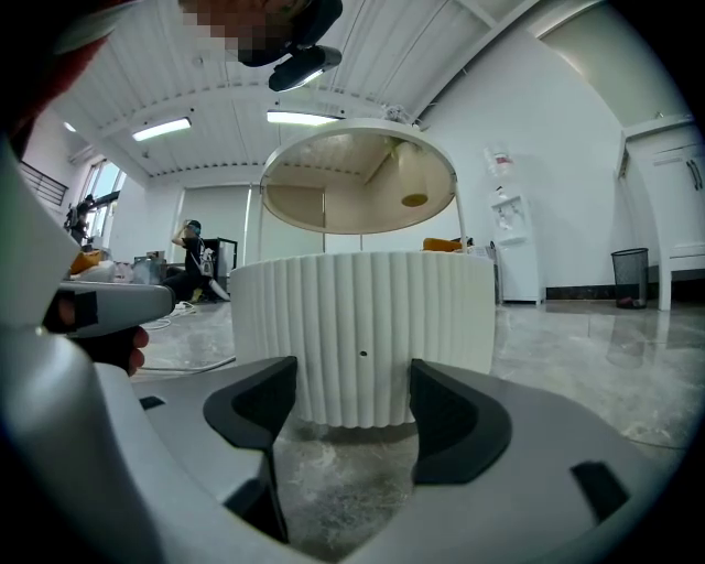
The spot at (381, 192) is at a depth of 48.0 centimeters.
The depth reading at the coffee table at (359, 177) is 40.6 centimeters.
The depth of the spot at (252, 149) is 249.7 centimeters.
